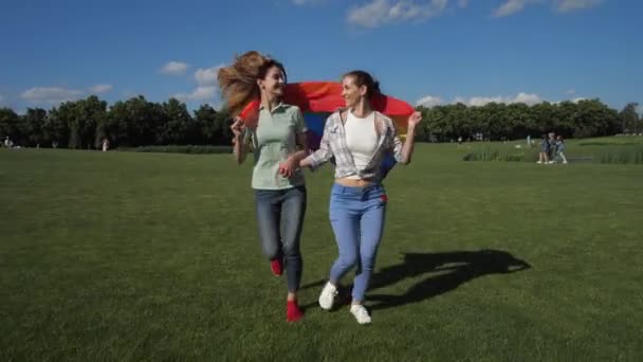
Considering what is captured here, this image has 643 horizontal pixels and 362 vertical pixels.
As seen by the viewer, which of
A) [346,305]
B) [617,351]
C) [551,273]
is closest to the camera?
[617,351]

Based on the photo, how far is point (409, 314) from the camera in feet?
18.4

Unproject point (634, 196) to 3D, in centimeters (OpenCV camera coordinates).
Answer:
(954, 47, 1691)

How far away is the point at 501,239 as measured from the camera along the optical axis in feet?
33.1

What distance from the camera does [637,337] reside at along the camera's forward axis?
197 inches

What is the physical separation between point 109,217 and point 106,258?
4579mm

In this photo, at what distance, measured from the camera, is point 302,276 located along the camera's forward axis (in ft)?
24.2

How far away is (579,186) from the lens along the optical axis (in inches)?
798

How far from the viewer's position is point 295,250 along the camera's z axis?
5586mm

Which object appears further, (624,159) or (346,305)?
(624,159)

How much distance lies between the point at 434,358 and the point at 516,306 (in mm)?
1905

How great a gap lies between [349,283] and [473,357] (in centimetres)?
271

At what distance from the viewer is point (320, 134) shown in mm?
6703

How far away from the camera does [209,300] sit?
6.02 meters

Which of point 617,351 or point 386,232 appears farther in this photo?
point 386,232

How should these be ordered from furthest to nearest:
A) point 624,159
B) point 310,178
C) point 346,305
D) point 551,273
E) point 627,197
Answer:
point 624,159 → point 310,178 → point 627,197 → point 551,273 → point 346,305

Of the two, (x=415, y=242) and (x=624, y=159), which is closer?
(x=415, y=242)

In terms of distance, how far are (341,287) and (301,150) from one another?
6.76ft

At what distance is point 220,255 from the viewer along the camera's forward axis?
848cm

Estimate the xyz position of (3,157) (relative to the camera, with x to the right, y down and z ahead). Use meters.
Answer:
(-20.20, -1.51, 35.19)

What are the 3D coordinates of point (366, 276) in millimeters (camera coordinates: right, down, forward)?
(453, 964, 5574)

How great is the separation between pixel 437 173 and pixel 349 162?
25285mm

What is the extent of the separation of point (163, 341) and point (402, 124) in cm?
370
